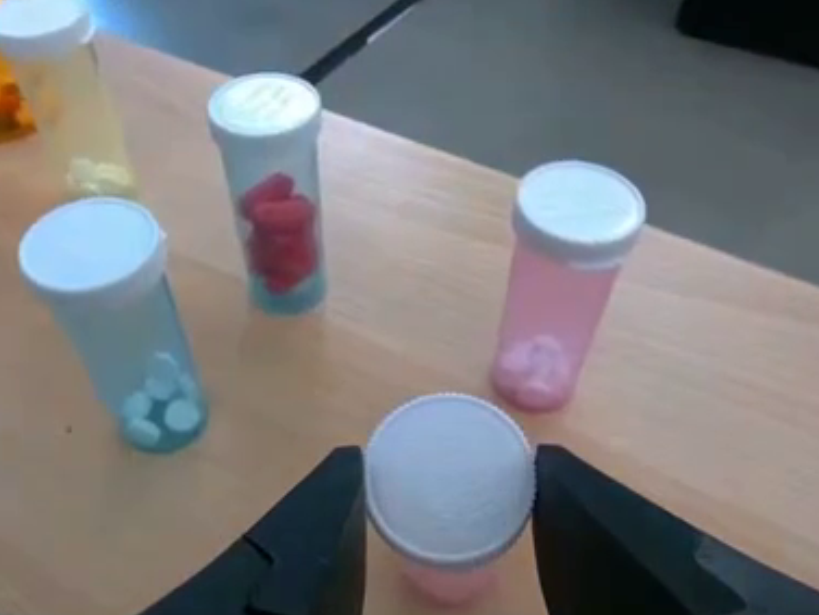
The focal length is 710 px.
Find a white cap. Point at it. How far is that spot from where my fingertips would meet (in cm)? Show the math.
Where the fingertips would meet: pixel (467, 488), depth ≈ 10.9 cm
White cap: pixel (448, 455), depth ≈ 10.6 cm
Forward = object depth − fingertip depth = 10.6 − 10.9 = -0.3 cm
Right of the fingertips ≈ -0.3 cm
Down from the fingertips ≈ -0.5 cm
Total distance = √(forward² + right² + down²) = √((-0.3)² + (-0.3)² + (-0.5)²) = 0.7 cm
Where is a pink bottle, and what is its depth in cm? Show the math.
Position in the image: (578, 209)
Edge pixels: (511, 266), (605, 305)
Size in the image = √((605 − 511)² + (305 − 266)²) = 102 px
Actual size ≈ 2.2 cm
Depth = focal length × actual size ÷ size in the image = 710 × 2.2 ÷ 102 = 15.3 cm
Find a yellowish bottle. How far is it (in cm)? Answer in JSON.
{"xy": [38, 22], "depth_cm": 18.6}
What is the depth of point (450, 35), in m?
2.263
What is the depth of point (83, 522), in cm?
16.7
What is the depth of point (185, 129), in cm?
26.1
